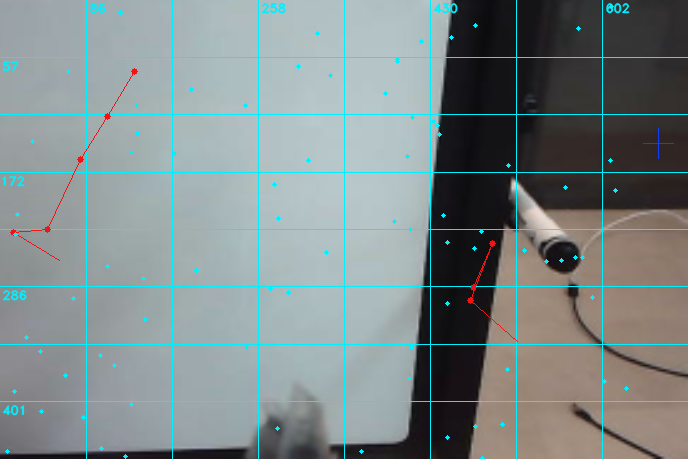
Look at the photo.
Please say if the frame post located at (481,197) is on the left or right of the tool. right
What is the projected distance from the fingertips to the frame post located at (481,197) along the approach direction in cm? 20.4
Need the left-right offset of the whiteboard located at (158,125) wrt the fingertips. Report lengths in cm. 8.5 to the left
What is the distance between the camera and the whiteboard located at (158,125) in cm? 30.4
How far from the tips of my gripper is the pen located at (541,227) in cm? 21.9
